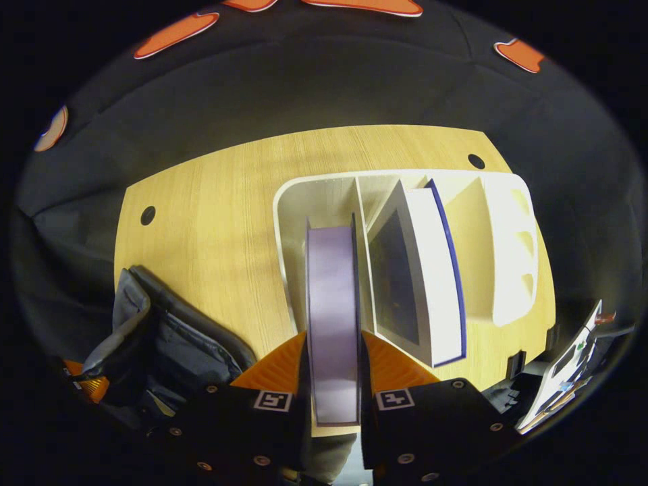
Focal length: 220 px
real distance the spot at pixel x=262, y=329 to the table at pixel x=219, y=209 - 28 centimeters
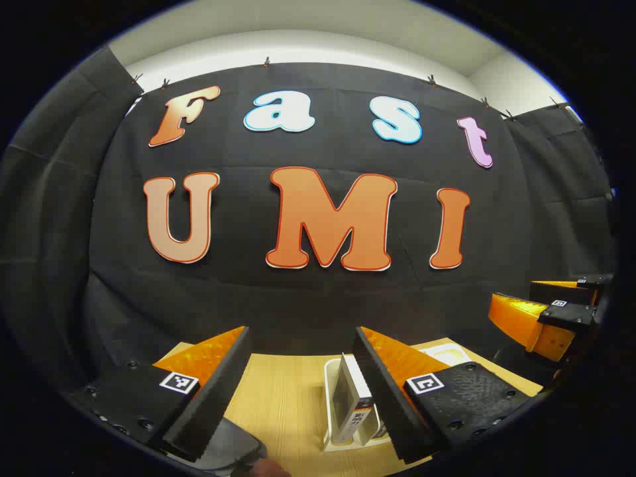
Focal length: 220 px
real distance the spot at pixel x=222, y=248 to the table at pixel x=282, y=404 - 54 centimeters
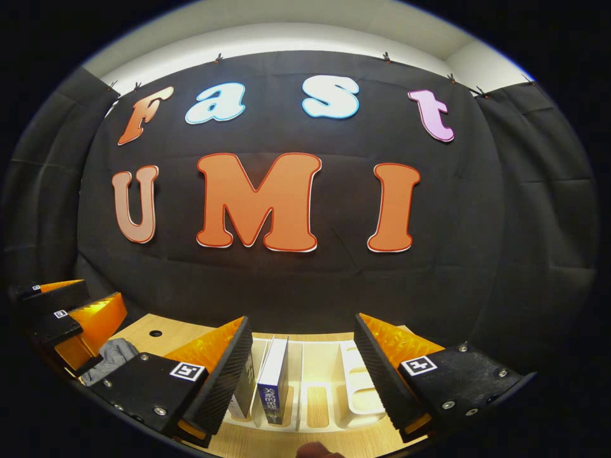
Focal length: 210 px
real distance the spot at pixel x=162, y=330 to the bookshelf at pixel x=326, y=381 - 62 centimeters
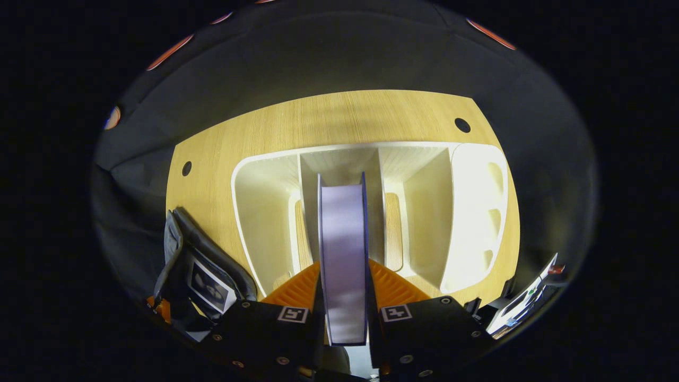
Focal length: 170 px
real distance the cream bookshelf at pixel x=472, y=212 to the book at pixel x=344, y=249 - 15 centimeters
